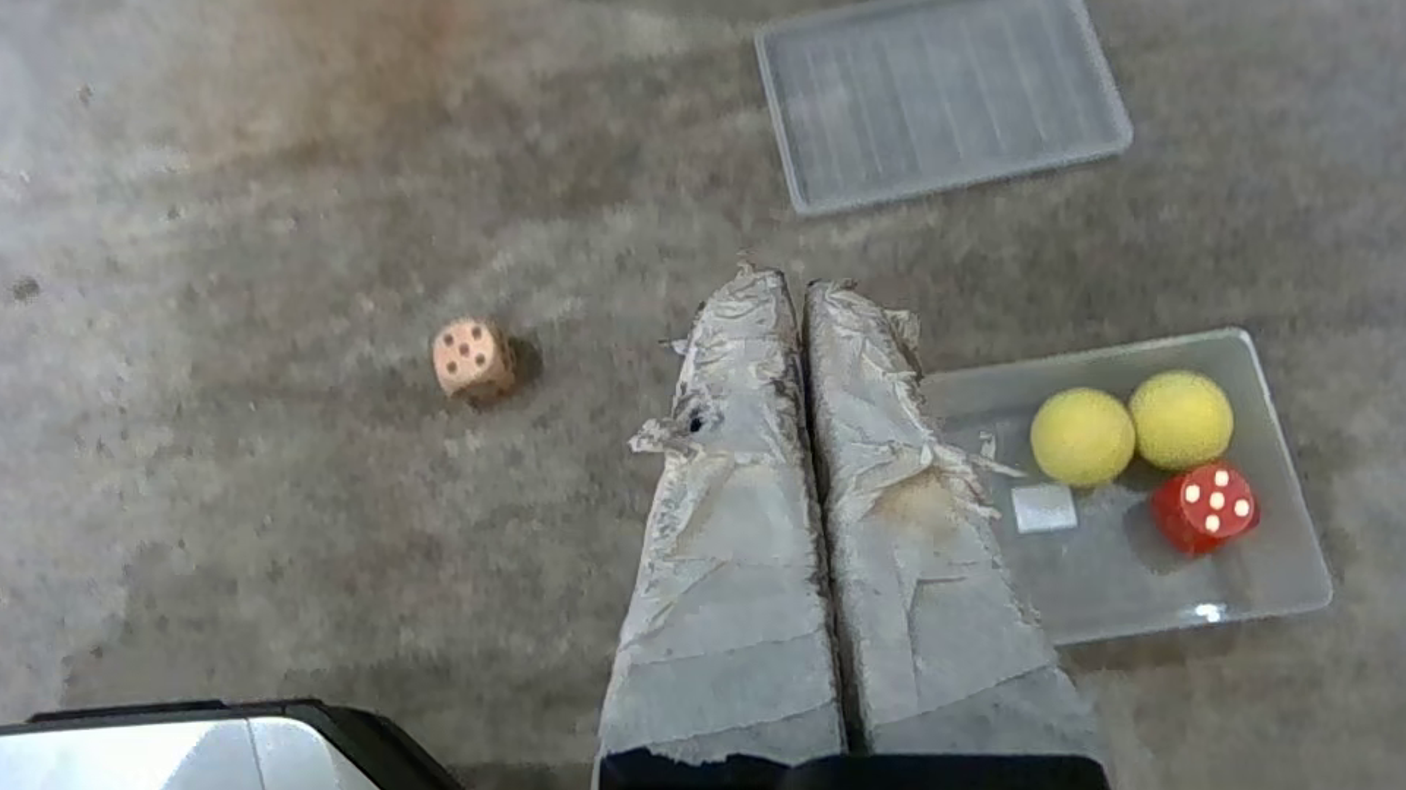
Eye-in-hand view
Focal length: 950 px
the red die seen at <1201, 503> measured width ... 60 mm
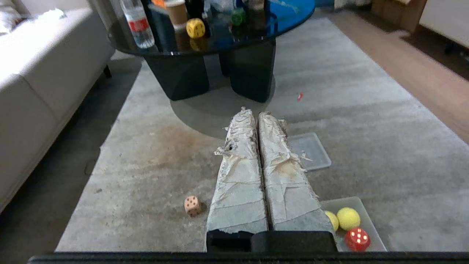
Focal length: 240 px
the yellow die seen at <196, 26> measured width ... 65 mm
